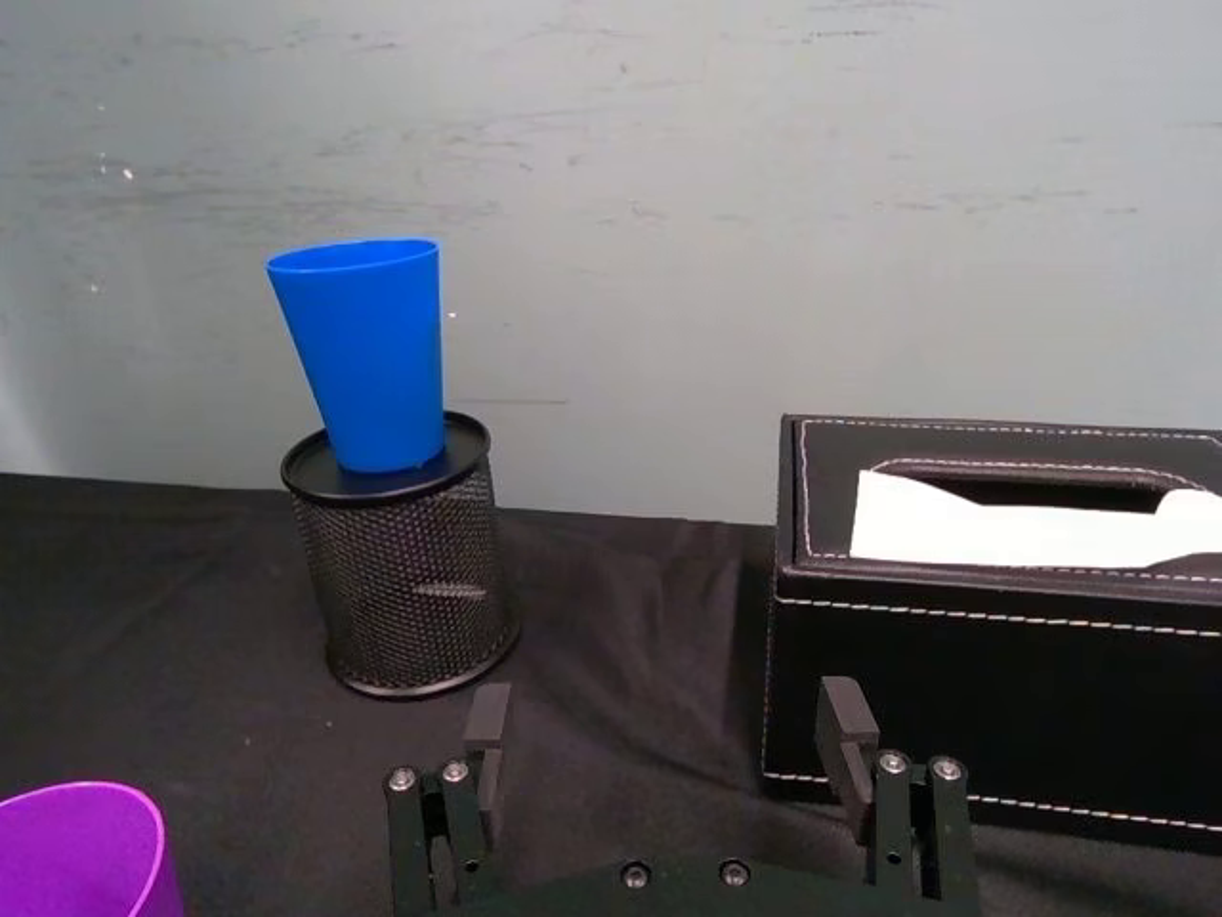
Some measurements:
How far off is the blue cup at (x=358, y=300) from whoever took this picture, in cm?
Depth: 25.6 centimeters.
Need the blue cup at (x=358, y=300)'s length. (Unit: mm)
I'd put the blue cup at (x=358, y=300) at 93 millimeters.
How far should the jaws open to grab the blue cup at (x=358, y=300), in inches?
Close to 2.0 inches.
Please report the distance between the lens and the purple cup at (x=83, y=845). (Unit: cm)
It's 18.1 centimeters away.
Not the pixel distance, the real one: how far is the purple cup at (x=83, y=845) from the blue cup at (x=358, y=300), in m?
Roughly 0.171 meters.
